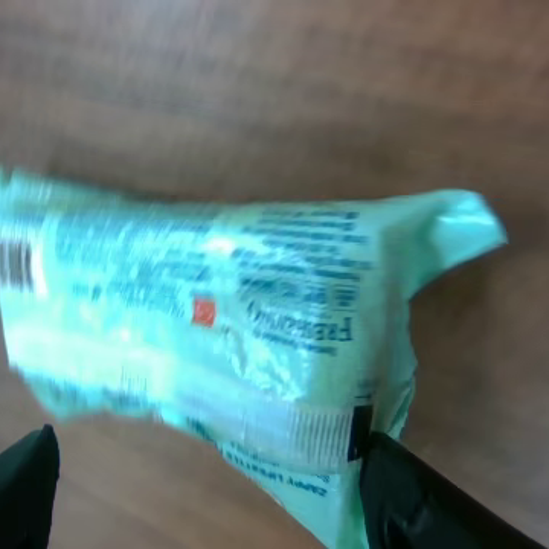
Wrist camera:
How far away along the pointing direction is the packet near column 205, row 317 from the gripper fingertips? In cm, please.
1.2 centimetres

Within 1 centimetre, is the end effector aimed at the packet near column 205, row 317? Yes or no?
no

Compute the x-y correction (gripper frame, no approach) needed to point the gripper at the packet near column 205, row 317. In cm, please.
left 0.1 centimetres and up 2.3 centimetres

